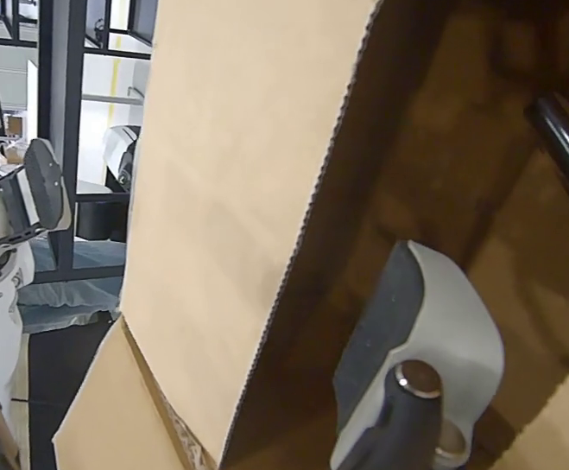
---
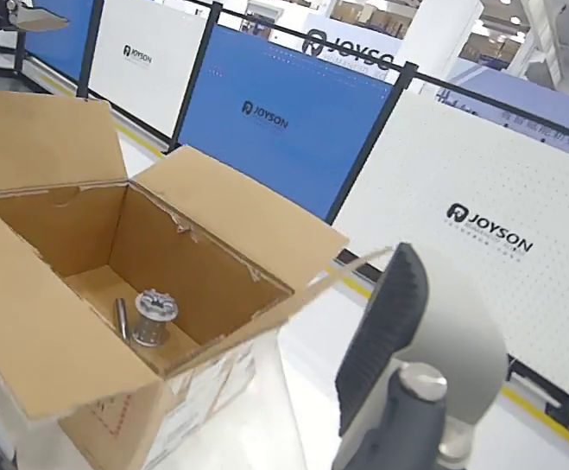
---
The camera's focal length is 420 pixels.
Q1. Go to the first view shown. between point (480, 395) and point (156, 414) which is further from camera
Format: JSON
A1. {"result": "point (156, 414)"}

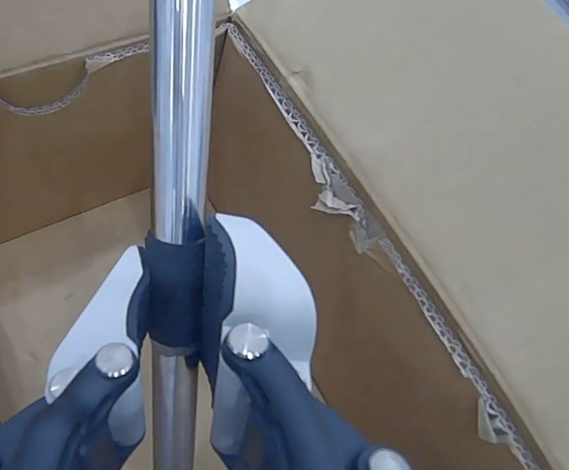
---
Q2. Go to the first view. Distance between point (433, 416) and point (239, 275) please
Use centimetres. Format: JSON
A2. {"result_cm": 8.3}

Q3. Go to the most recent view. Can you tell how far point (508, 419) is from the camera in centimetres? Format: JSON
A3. {"result_cm": 18.4}

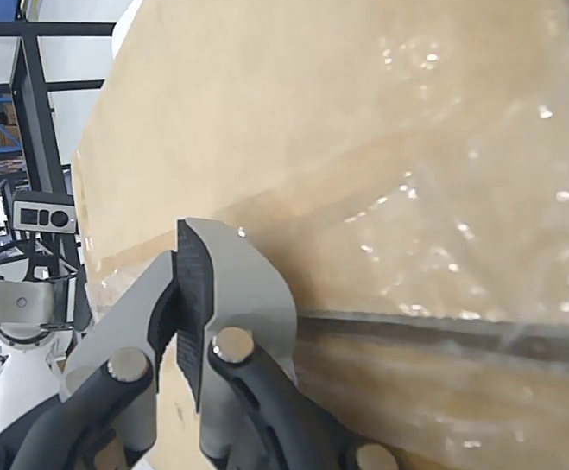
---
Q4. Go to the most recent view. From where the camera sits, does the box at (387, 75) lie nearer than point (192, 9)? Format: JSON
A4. {"result": true}

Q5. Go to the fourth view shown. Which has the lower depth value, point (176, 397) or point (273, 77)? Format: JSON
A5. {"result": "point (273, 77)"}

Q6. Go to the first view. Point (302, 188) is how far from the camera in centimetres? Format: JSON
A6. {"result_cm": 11.9}

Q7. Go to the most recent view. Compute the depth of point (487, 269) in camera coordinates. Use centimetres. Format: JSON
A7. {"result_cm": 7.2}

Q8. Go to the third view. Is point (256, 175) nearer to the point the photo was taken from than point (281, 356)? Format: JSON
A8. {"result": false}

